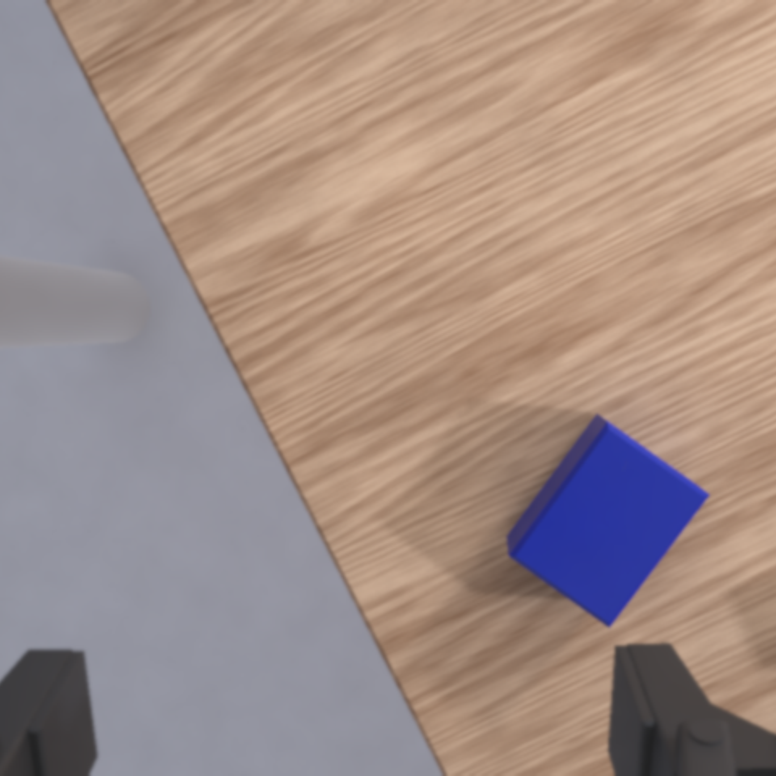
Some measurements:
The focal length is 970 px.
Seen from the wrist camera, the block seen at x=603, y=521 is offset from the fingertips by six centimetres right.
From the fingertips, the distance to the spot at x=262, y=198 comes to nineteen centimetres.
